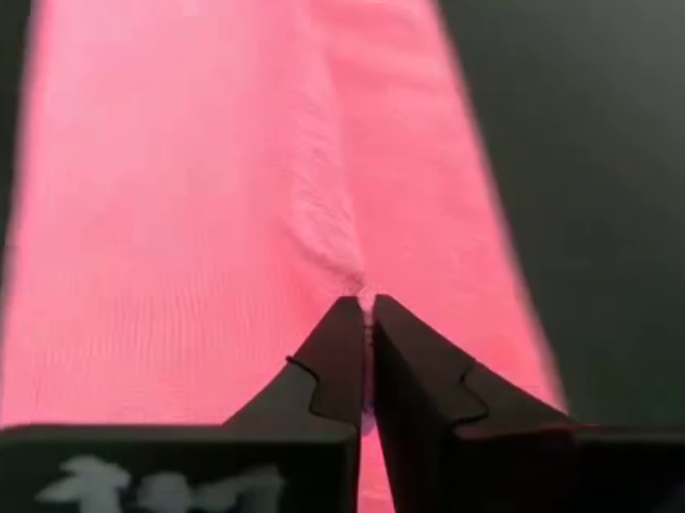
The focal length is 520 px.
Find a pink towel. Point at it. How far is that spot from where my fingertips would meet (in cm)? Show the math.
Where the fingertips would meet: pixel (364, 317), depth ≈ 10.9 cm
Pink towel: pixel (255, 180), depth ≈ 18.4 cm
Ahead = object depth - fingertip depth = 18.4 - 10.9 = 7.5 cm
Right of the fingertips ≈ -3.1 cm
Down from the fingertips ≈ -3.5 cm
Total distance = sqrt(ahead^2 + right^2 + down^2) = sqrt(7.5^2 + (-3.1)^2 + (-3.5)^2) = 8.8 cm
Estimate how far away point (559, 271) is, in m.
0.18
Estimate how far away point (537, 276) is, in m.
0.17
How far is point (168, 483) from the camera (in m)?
0.04
